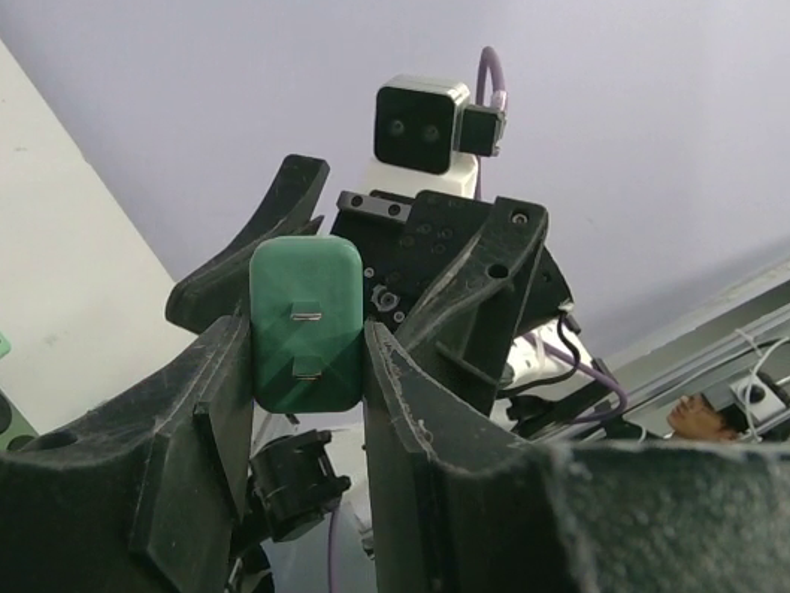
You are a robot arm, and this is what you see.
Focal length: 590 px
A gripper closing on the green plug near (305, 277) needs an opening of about 0.025m.
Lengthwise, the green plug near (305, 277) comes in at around 0.041m.
